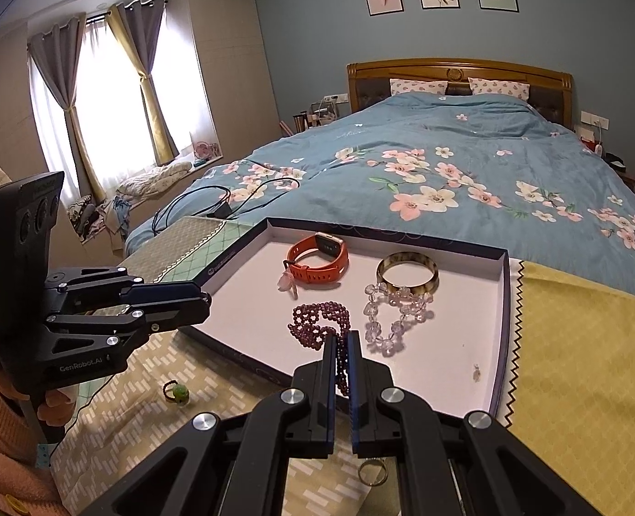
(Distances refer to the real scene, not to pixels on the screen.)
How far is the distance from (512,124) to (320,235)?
1.513 meters

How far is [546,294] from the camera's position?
0.203 metres

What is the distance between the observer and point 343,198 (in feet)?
1.869

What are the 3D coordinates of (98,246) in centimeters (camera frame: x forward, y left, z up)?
(158.0, 158.6, 10.9)

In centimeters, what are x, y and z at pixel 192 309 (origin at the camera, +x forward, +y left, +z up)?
(16.8, 8.2, -3.2)

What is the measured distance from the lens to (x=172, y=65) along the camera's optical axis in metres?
1.932

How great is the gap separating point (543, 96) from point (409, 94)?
3.230 ft

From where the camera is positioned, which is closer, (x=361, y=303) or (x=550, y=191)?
(x=361, y=303)

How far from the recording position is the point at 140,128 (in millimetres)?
1991

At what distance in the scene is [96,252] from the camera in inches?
61.74

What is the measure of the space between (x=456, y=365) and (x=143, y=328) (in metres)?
0.213

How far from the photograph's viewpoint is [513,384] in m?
0.152

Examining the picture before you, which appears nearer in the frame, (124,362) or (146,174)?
(124,362)

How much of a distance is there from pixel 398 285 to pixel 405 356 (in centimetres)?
8.2

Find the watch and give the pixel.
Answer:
[319, 258]

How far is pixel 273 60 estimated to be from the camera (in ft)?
7.822

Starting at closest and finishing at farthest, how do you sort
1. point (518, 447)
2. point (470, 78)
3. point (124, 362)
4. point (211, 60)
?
point (518, 447)
point (124, 362)
point (470, 78)
point (211, 60)

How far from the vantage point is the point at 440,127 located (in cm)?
107.6
